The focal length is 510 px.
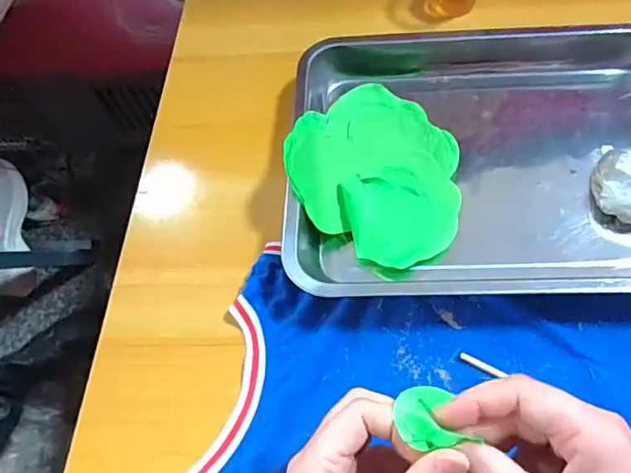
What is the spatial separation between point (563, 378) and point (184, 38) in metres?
0.53

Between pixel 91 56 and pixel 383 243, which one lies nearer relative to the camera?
pixel 383 243

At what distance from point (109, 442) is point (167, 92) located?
0.34m

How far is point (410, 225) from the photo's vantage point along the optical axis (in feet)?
1.35

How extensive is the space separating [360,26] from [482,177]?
0.28 meters

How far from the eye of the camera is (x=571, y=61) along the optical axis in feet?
1.65

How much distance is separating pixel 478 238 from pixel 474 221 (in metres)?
0.02

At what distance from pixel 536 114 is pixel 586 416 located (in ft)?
1.13

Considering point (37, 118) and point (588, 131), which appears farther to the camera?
point (37, 118)

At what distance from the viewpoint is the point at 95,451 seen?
38.4cm

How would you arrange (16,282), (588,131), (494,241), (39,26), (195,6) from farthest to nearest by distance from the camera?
(39,26) → (16,282) → (195,6) → (588,131) → (494,241)

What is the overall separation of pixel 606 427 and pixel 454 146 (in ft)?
0.95

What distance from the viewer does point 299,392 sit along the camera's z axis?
0.38 meters

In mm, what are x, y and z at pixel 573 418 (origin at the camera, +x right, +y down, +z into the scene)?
(111, 78, 212)

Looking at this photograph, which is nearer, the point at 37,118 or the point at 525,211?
the point at 525,211

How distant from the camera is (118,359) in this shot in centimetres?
40.9

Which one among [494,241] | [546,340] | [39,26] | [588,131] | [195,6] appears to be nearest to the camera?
[546,340]

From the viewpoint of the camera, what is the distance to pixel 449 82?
51.1cm

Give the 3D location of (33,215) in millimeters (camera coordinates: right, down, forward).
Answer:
(-573, -46, 1115)

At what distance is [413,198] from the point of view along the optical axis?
425mm

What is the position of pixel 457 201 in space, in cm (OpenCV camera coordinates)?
(12.2, -3.0, 42.3)

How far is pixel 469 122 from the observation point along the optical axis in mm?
477

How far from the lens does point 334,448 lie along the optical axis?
23.7cm
